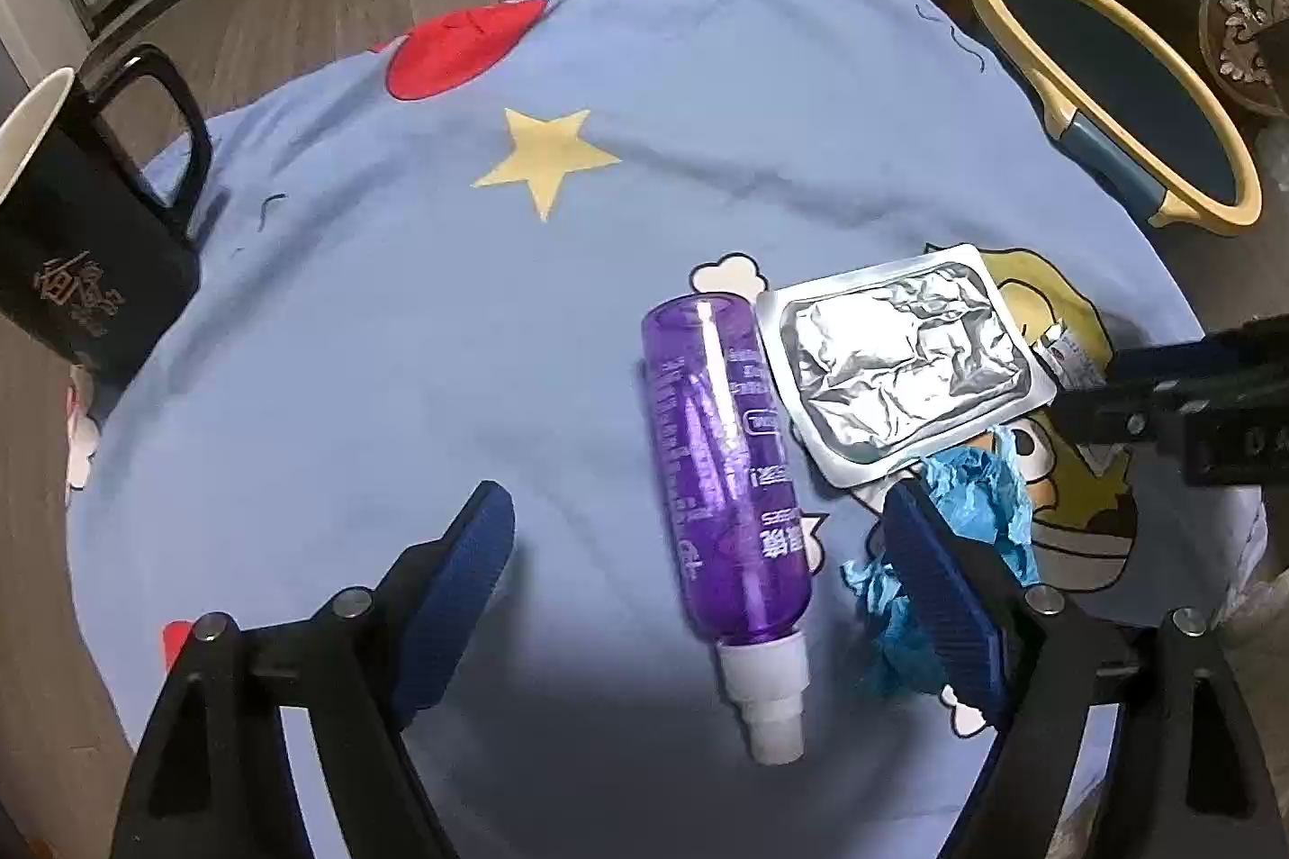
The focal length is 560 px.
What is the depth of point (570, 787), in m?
0.11
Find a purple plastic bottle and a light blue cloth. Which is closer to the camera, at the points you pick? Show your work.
Purple plastic bottle: pixel (733, 508), depth ≈ 12.8 cm
Light blue cloth: pixel (388, 341), depth ≈ 16.2 cm
Comparison: 12.8 < 16.2
Answer: purple plastic bottle
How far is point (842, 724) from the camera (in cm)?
12.9
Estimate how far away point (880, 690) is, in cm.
12.2
